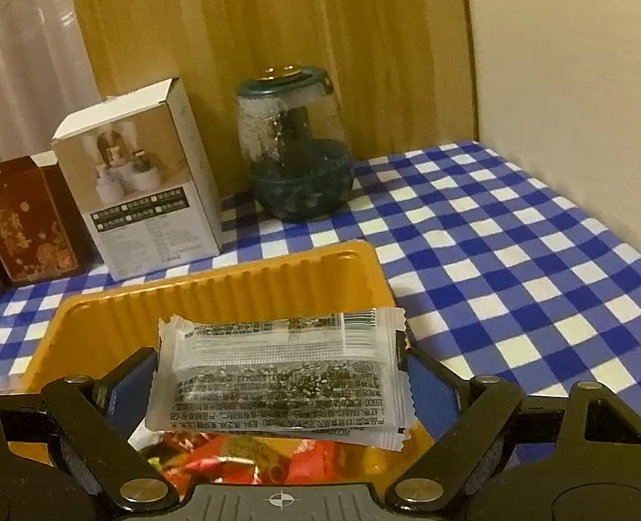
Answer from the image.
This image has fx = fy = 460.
[request] Given the surface at (258, 234) and the surface at (13, 118), return the one farther from the camera.
A. the surface at (13, 118) B. the surface at (258, 234)
[reply] A.
[request] Find the distance between the surface at (233, 272) and the surface at (307, 217).
A. 0.12 m B. 0.19 m
[reply] B.
[request] the surface at (569, 440) or the surface at (307, 217) nearer to camera
A. the surface at (307, 217) B. the surface at (569, 440)
[reply] B.
